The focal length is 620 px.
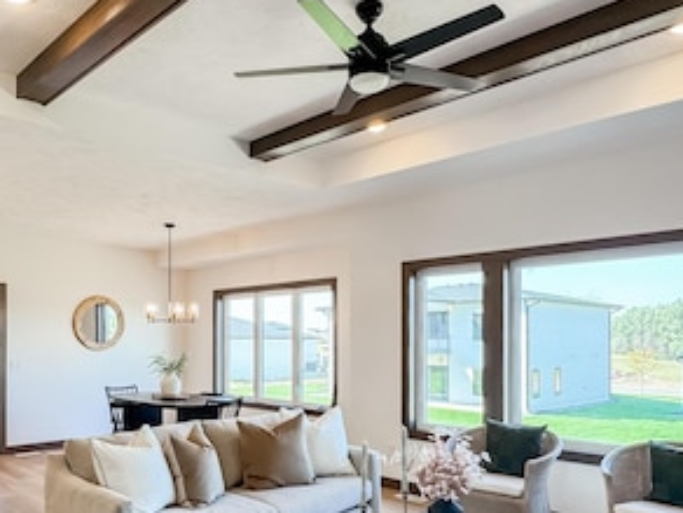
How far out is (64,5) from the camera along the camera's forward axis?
2.96 meters

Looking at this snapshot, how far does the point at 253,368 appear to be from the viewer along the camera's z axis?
8.04 m

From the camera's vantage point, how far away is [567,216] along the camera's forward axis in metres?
5.14

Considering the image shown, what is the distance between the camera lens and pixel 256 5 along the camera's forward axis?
10.2ft

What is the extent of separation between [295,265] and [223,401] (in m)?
1.79

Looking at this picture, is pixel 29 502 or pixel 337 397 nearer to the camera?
pixel 29 502

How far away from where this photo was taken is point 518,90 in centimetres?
425

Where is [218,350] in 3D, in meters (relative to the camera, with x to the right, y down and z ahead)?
(-1.77, 1.34, 8.51)

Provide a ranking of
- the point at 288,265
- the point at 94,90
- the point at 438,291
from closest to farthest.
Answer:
the point at 94,90 < the point at 438,291 < the point at 288,265

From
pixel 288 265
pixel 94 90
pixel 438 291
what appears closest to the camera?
pixel 94 90

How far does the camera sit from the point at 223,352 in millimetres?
8488

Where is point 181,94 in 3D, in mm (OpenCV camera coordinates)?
(-1080, -1038, 4129)

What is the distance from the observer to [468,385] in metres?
5.70

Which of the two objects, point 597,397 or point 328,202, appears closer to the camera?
point 597,397

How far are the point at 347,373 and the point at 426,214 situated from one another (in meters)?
1.82

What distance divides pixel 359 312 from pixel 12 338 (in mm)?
4298

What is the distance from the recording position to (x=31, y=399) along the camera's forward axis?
722 cm

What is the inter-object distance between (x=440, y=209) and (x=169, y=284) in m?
4.56

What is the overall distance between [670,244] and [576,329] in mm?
935

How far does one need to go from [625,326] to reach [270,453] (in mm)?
2886

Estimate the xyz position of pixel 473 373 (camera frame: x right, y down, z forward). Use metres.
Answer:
(1.13, 1.07, 5.67)

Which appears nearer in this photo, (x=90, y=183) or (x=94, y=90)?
(x=94, y=90)

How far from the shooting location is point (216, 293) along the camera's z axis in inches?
335
